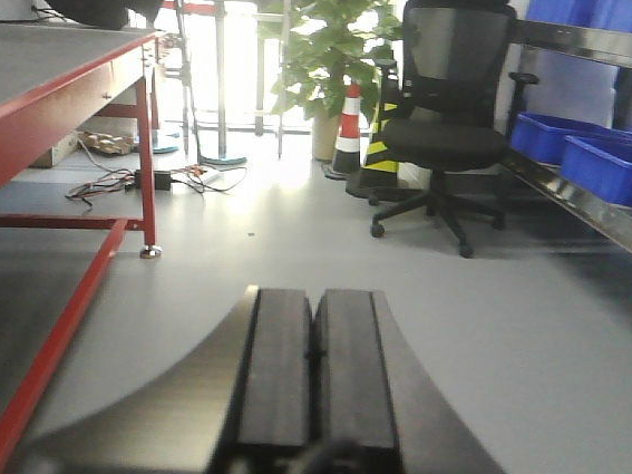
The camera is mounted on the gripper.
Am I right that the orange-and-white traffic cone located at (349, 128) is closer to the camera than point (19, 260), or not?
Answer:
No.
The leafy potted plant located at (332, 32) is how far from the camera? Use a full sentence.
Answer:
From the viewpoint of this photo, the leafy potted plant located at (332, 32) is 281.8 cm away.
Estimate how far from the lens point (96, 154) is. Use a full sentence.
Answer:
Along the camera's viewing axis, point (96, 154) is 311.6 cm out.
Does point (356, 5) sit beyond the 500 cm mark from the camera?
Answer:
No.
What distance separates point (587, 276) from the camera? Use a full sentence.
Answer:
Point (587, 276) is at a depth of 212.4 cm.
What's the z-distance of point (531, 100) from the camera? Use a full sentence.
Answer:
The camera sees point (531, 100) at a depth of 269.5 cm.
